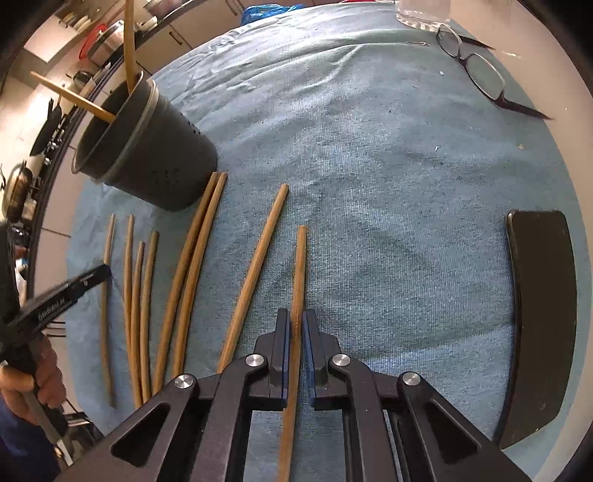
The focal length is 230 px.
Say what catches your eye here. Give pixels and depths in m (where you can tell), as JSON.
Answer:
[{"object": "cup", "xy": [148, 148], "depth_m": 0.108}, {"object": "black phone", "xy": [541, 326]}]

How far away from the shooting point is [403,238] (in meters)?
0.118

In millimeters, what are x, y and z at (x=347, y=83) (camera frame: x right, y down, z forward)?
(46, -147, 148)

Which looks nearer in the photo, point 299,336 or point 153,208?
point 299,336

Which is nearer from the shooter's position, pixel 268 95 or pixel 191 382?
pixel 191 382

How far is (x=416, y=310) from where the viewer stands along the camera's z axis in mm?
109

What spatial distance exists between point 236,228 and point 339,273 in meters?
0.076

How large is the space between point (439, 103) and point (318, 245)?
0.153 metres

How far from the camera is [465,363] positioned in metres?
0.092

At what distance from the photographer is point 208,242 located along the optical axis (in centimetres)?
15.8

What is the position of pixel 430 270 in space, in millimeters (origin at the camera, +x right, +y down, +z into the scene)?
(76, 8, 110)

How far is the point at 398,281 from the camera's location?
0.377 feet

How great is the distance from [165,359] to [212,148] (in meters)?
0.178

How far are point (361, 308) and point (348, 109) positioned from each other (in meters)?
0.142

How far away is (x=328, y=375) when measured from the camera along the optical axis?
2.95 inches

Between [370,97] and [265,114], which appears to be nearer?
[370,97]

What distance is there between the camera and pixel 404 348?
10.7cm

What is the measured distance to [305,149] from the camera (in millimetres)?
147
